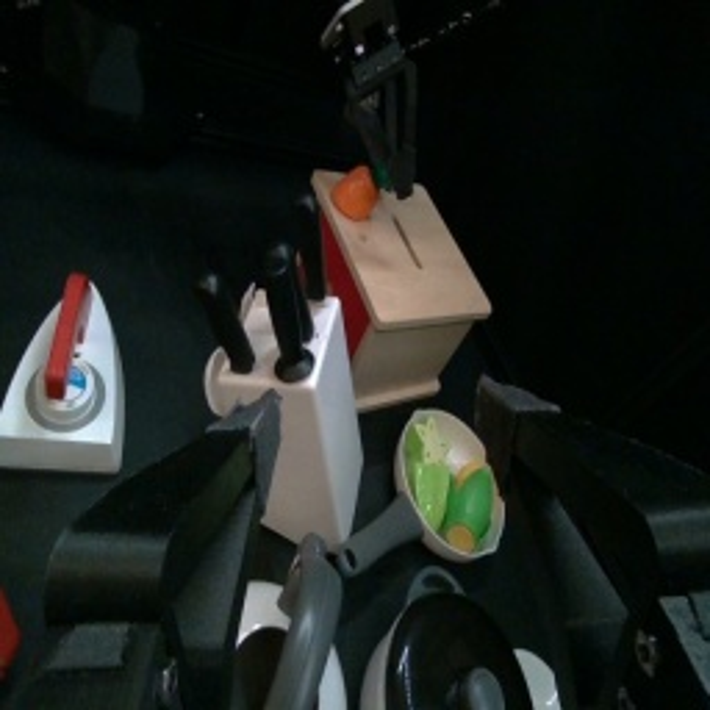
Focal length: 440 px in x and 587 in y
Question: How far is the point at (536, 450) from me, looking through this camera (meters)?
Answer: 0.107

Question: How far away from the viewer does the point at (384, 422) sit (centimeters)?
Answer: 54.7

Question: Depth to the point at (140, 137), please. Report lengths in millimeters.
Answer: 634

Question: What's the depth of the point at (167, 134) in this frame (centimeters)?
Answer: 66.5

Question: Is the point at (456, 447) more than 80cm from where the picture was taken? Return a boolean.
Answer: False

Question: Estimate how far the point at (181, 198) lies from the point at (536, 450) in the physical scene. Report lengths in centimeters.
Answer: 61.7

